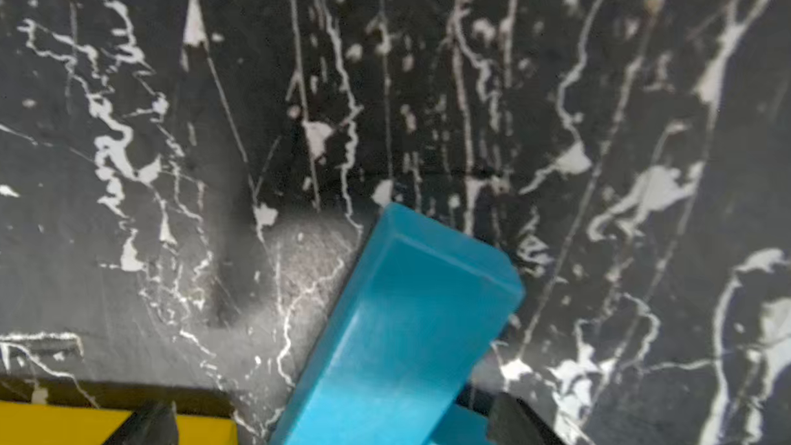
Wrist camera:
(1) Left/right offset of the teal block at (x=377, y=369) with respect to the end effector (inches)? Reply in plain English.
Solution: Roughly 0.3 in to the right for the teal block at (x=377, y=369).
